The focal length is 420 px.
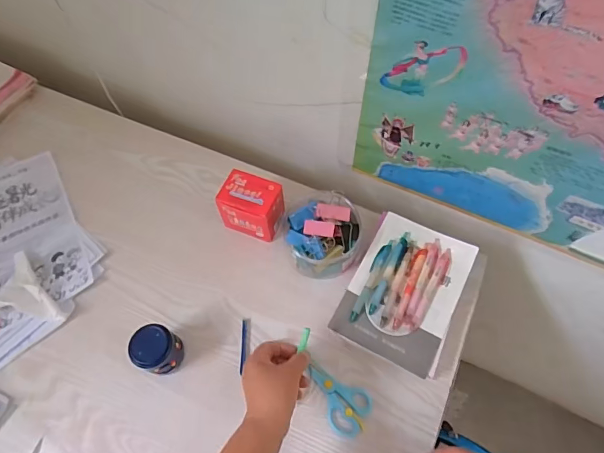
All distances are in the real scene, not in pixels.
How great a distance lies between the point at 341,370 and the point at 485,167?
0.347 m

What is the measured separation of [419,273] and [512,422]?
2.757 feet

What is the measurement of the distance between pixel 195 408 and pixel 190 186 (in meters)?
0.354

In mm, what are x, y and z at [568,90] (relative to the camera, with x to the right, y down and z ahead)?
(280, -143, 442)

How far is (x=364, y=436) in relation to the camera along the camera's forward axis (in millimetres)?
542

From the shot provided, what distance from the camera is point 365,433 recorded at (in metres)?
0.543

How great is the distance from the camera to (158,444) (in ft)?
1.798

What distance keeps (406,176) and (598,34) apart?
1.072ft

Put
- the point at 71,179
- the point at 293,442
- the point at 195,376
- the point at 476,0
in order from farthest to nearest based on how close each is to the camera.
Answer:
the point at 71,179, the point at 195,376, the point at 293,442, the point at 476,0

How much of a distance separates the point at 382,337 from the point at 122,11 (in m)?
0.650

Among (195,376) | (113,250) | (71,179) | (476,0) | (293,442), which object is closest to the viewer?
(476,0)

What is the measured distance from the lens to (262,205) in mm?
612

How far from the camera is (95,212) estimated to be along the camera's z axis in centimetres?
70.7

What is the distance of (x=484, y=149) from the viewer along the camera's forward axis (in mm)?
563

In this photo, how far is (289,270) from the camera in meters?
0.653

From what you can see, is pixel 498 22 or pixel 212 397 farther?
pixel 212 397

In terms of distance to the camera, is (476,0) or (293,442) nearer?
(476,0)

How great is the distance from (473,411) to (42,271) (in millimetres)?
1150

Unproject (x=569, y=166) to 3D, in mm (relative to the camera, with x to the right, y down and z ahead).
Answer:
(337, -76, 529)

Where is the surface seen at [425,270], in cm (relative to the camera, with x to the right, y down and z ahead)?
(17.7, 6.3, 60.3)

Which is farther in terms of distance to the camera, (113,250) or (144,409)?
(113,250)

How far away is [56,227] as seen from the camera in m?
0.698

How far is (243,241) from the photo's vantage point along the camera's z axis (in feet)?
2.227
